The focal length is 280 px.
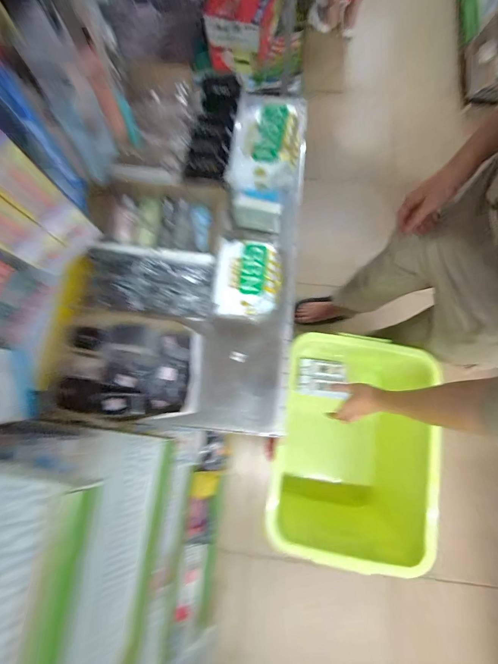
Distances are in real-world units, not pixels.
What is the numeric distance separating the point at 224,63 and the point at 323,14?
0.784 metres

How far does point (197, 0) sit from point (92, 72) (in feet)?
4.195

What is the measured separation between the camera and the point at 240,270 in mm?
537

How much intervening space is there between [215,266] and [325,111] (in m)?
1.868

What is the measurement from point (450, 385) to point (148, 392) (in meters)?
0.539

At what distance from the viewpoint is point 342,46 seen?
6.007 ft

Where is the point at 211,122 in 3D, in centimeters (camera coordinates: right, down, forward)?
(-8.2, -46.1, 61.7)

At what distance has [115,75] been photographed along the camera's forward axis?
0.494 meters

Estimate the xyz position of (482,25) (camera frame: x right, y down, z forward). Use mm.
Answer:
(1218, -1602, 1461)

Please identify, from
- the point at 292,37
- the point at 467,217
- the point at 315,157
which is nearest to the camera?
the point at 467,217

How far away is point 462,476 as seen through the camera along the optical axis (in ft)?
4.078

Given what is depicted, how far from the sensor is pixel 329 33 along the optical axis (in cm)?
175.6

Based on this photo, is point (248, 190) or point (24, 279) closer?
point (24, 279)

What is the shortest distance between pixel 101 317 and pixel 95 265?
11.2cm

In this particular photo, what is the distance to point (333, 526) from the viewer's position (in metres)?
0.767

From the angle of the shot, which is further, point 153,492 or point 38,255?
point 153,492

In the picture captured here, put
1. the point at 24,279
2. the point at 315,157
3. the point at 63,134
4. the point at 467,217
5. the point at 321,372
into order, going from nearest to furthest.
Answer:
1. the point at 24,279
2. the point at 63,134
3. the point at 467,217
4. the point at 321,372
5. the point at 315,157

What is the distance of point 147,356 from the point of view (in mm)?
552

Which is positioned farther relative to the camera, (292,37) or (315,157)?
(315,157)

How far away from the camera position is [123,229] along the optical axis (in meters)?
0.607

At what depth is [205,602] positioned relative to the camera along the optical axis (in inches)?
42.46

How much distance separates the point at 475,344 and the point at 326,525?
598 millimetres

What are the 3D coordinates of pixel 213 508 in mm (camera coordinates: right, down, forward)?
(-138, 687, 1092)
